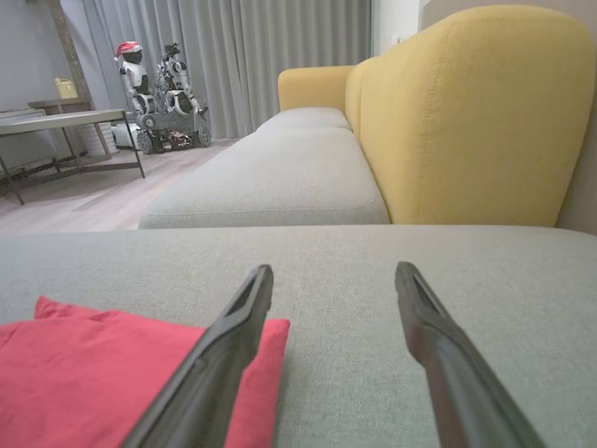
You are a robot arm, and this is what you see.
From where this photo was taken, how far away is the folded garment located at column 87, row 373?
7.7 in
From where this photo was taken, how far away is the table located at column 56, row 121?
74.0 in
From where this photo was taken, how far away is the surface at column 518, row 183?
20.3 in
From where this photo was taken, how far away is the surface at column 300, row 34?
133.5 in
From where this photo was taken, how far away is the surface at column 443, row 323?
3.0 in
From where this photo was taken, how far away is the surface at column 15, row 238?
21.4 in
